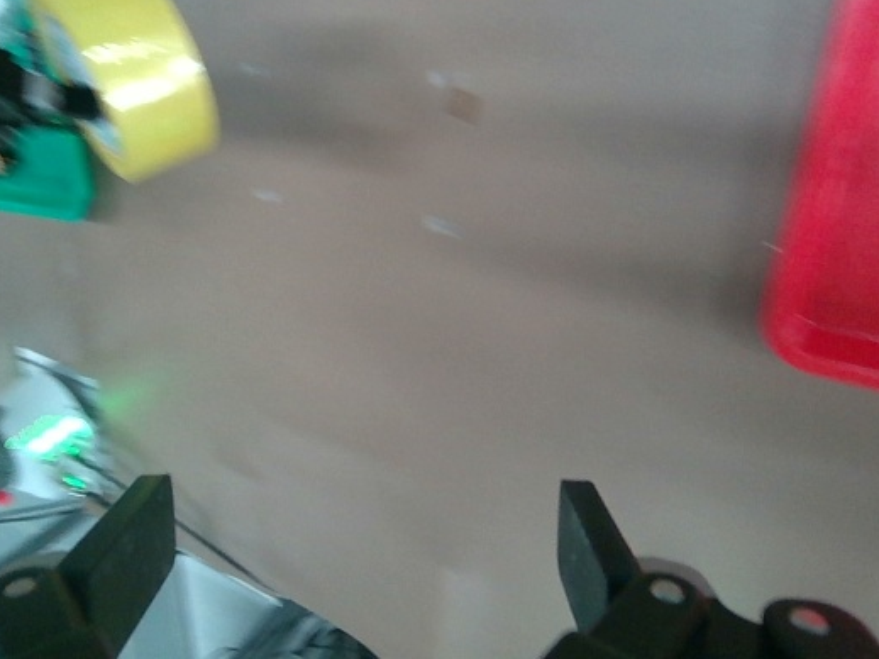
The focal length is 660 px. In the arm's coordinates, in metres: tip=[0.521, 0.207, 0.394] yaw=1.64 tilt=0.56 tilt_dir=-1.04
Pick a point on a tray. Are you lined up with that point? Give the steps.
Tray: at (871, 187)
Going straight down, the gripper lands at: (658, 169)
Gap right in the picture: about 0.136 m
Gap up in the picture: about 0.004 m
Picture right, in the arm's axes = (cos(yaw), sin(yaw)) = (cos(1.64), sin(1.64)) = (-0.069, 0.998)
Picture up, in the arm's axes = (-sin(yaw), cos(yaw)) = (-0.998, -0.069)
Move = gap right * picture right + gap up * picture up = 0.136 * (-0.069, 0.998) + 0.004 * (-0.998, -0.069) = (-0.013, 0.135) m
New position = tip + move = (0.521, 0.207) + (-0.013, 0.135) = (0.508, 0.342) m
Length of the move = sqrt((-0.013)^2 + 0.135^2) = 0.136 m
Lined up (within 0.02 m)? 0.136 >= 0.02, so no
